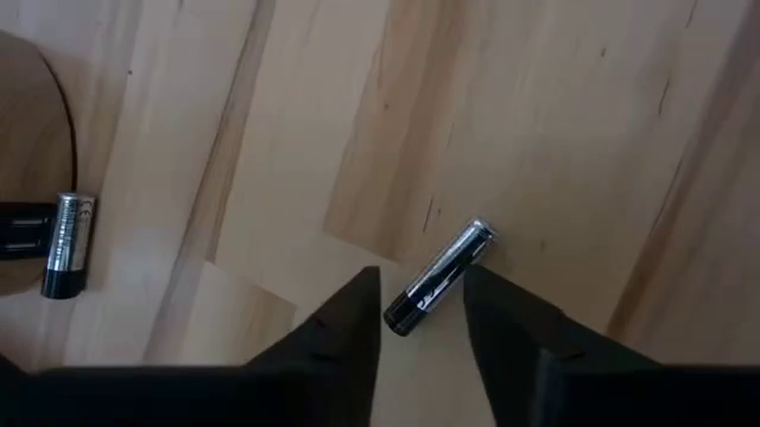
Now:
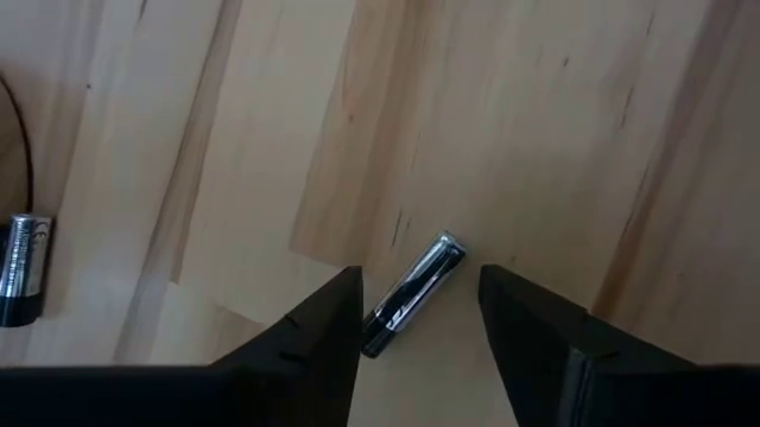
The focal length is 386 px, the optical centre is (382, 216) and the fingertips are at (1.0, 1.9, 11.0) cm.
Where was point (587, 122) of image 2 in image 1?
[621, 114]
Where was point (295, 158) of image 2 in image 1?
[329, 145]
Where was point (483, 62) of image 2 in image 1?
[519, 54]
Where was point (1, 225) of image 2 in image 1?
[50, 204]
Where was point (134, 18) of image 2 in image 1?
[173, 9]
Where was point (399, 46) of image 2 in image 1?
[435, 38]
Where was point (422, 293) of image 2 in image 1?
[453, 275]
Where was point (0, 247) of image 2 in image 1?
[50, 224]
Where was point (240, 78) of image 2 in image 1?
[275, 71]
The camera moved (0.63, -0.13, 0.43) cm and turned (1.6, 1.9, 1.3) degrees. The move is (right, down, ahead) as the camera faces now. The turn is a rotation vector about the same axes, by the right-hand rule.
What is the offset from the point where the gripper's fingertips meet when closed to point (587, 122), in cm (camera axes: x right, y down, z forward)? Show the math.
Match in image 1: (621, 114)
Lens distortion: small, but the point shifts too little to triangulate reliably
Depth by eye ~ 10.1 cm
Right of the camera = (x - centre x) * depth / focal length = (587 - 382) * 10.1 / 386 = 5.4 cm
Down from the camera = (y - centre y) * depth / focal length = (122 - 216) * 10.1 / 386 = -2.5 cm
From the fingertips = (right, down, depth) - fingertips = (5.4, -2.5, 10.1) - (1.0, 1.9, 11.0) = (4.4, -4.4, -0.9) cm
Would closing now pinch that exact spot? no
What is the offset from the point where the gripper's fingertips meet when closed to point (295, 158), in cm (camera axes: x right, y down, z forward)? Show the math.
Match in image 1: (329, 145)
Lens distortion: small
With the camera's turn undone = (329, 145) rotated by (-1.6, -1.9, -1.3) degrees = (315, 157)
Disparity in x = 315 - 295 = 20 px
Pixels from centre = 315 - 382 = -67 px
Depth = (focal length * move right - pixels from centre * move ahead) / disparity = (386 * 0.63 - (-67) * 0.43) / 20 = (243.18 - (-28.81)) / 20 = 271.99 / 20 = 13.6 cm
Right of the camera = (x - centre x) * depth / focal length = (295 - 382) * 13.6 / 386 = -3.1 cm
Down from the camera = (y - centre y) * depth / focal length = (158 - 216) * 13.6 / 386 = -2.0 cm
From the fingertips = (right, down, depth) - fingertips = (-3.1, -2.0, 13.6) - (1.0, 1.9, 11.0) = (-4.1, -3.9, 2.6) cm
Would closing now pinch that exact spot? no
